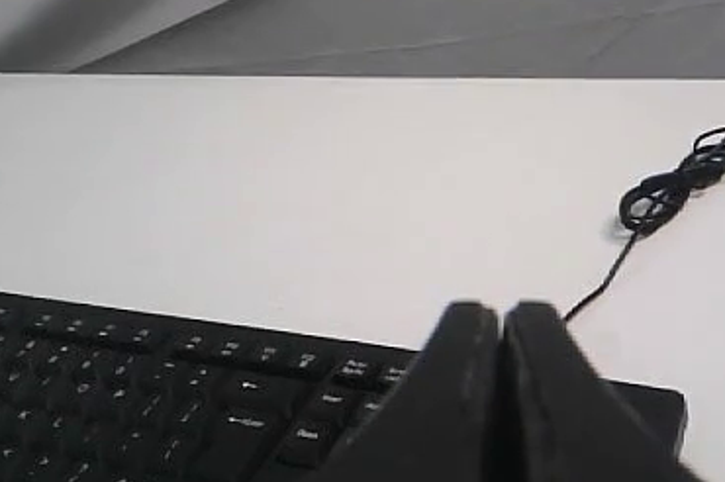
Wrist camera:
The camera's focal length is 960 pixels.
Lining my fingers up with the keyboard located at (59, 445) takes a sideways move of 0.164 metres left.
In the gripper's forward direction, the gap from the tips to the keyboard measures 0.215 metres.
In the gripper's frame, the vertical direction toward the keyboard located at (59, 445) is down.
